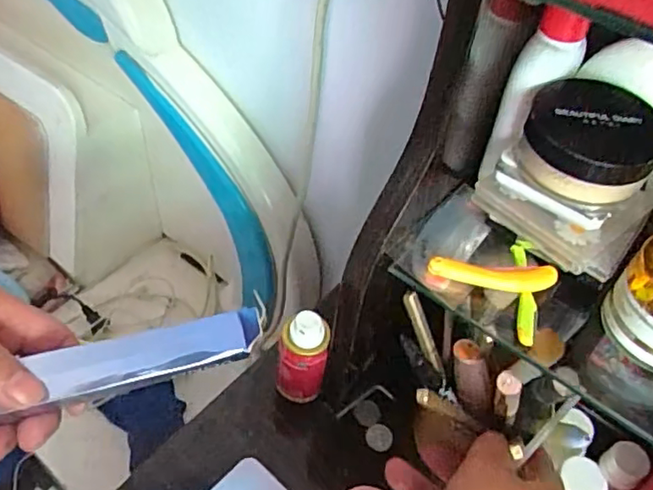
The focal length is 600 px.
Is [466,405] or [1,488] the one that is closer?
[466,405]

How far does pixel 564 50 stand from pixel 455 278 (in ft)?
0.423

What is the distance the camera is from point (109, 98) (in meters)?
0.822

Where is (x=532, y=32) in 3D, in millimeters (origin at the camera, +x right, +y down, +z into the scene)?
(107, -110, 307)

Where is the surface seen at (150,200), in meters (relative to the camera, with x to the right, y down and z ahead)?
(-0.260, -0.065, 0.883)

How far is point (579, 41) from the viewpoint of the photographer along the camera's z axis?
0.302 metres

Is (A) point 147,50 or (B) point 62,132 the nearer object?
(A) point 147,50

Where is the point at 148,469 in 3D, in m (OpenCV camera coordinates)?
(-0.115, 0.145, 0.390)

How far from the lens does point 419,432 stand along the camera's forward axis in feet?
1.291

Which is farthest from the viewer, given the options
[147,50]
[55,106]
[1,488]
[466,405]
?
[1,488]

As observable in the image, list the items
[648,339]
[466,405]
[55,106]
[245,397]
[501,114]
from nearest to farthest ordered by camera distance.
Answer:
[648,339], [501,114], [466,405], [245,397], [55,106]

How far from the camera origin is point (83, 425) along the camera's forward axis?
2.470 feet

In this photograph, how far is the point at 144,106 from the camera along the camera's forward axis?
795mm

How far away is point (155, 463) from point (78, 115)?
1.580ft

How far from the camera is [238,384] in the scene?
17.05 inches

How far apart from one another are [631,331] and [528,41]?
0.154 m

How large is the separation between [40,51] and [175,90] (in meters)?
0.333

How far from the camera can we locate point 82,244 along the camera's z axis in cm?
88.4

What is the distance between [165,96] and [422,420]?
1.506 ft

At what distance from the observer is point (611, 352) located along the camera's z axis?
373 mm

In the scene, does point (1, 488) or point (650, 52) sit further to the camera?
point (1, 488)

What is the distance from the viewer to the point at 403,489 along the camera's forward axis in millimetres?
341

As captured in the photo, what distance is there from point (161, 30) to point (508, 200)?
48.8cm
